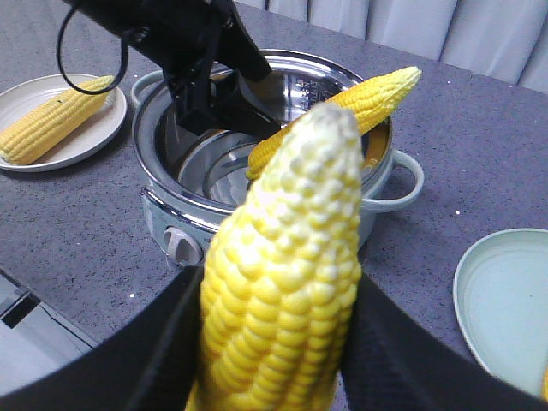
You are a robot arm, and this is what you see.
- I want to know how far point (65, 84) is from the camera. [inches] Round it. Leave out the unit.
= 25
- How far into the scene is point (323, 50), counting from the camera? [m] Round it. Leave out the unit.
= 0.73
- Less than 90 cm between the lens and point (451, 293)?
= Yes.
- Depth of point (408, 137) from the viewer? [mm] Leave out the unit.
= 584
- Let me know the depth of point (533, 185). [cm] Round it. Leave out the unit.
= 52
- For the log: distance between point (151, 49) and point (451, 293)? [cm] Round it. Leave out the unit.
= 36
